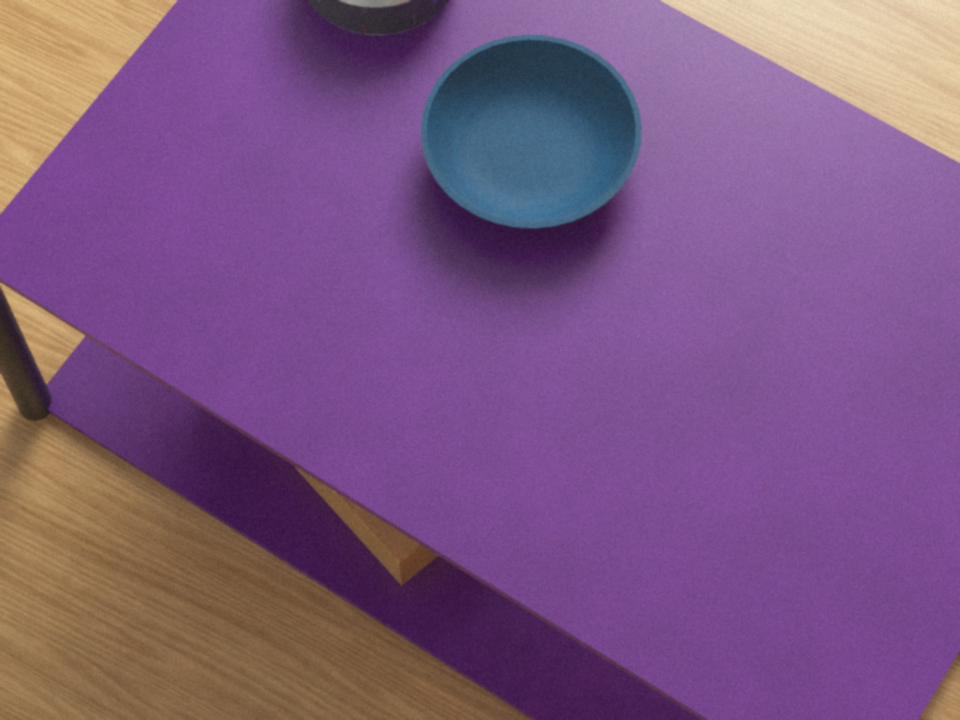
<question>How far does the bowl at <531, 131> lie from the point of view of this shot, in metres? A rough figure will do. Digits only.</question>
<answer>1.2</answer>
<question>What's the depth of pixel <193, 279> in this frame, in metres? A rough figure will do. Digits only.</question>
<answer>1.2</answer>
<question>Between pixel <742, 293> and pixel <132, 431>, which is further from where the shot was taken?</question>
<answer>pixel <132, 431></answer>
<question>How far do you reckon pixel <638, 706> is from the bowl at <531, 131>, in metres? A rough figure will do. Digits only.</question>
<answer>0.3</answer>
